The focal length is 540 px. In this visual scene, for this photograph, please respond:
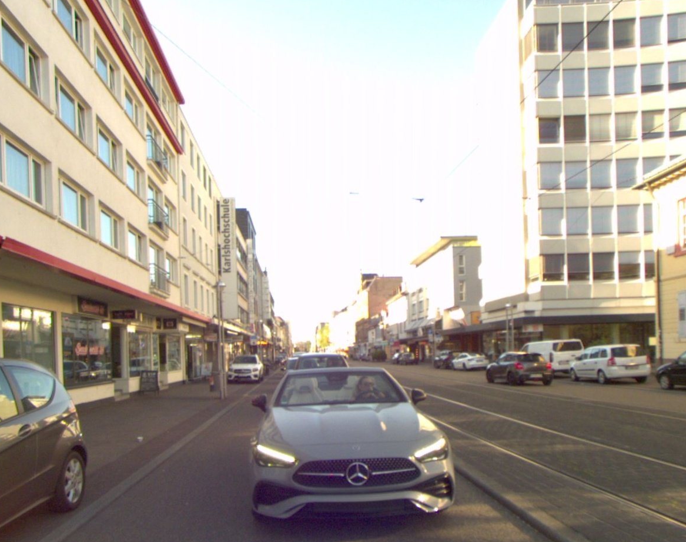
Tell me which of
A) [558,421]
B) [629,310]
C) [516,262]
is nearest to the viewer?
[558,421]

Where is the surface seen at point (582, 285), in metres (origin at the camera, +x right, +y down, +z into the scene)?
(16.54, 1.24, 38.52)

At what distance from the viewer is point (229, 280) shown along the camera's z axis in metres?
44.0

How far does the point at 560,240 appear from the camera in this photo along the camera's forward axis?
3893 centimetres

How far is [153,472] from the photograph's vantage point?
7.34m

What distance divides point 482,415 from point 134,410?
34.0ft

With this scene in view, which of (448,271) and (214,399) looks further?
(448,271)

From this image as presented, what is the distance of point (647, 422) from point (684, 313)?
51.6ft

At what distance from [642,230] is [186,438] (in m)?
37.7

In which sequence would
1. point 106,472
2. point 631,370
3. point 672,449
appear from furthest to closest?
point 631,370, point 672,449, point 106,472

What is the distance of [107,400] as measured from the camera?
16801mm

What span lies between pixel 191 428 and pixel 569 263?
109 ft

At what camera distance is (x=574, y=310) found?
38401 millimetres

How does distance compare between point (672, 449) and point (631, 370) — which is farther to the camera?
point (631, 370)

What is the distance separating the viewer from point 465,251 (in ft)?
195

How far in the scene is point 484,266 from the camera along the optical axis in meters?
49.6

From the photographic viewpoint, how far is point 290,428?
516cm

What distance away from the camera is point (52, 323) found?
45.0 ft

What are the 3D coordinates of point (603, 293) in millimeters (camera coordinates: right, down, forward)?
(17964, 1761, 38440)

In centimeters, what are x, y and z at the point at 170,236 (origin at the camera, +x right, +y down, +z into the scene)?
(-884, -164, 2742)

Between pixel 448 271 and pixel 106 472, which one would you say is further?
pixel 448 271

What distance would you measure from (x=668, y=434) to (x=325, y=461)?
25.6ft

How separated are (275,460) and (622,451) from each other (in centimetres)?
603
